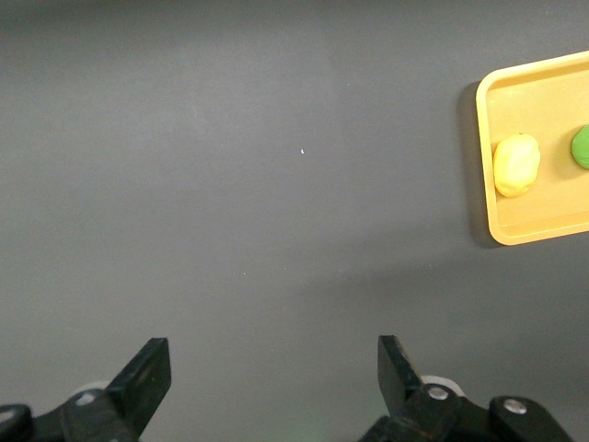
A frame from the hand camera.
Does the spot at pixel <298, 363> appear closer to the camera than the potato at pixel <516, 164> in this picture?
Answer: No
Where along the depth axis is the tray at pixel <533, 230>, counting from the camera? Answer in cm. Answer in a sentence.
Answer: The tray at pixel <533, 230> is at a depth of 55.9 cm.
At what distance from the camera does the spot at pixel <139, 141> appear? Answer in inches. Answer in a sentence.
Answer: From where the picture was taken, the spot at pixel <139, 141> is about 21.7 in away.
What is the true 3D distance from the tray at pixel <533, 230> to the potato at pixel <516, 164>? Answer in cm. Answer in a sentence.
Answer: The vector from the tray at pixel <533, 230> to the potato at pixel <516, 164> has a length of 13.1 cm.
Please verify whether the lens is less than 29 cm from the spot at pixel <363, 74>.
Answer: No
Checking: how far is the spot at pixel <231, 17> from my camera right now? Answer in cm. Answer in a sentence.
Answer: The camera is separated from the spot at pixel <231, 17> by 52.0 cm.
